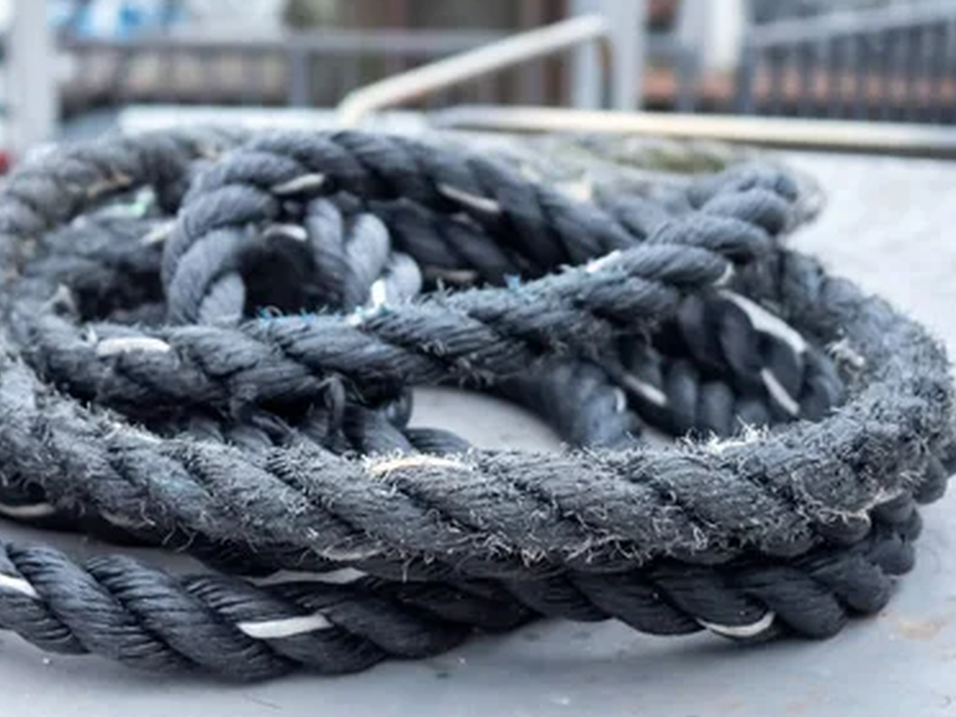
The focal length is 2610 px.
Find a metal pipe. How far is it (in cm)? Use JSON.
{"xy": [481, 65], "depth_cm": 371.8}
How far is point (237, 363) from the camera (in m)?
2.096
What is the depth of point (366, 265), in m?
2.197
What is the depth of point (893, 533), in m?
2.070
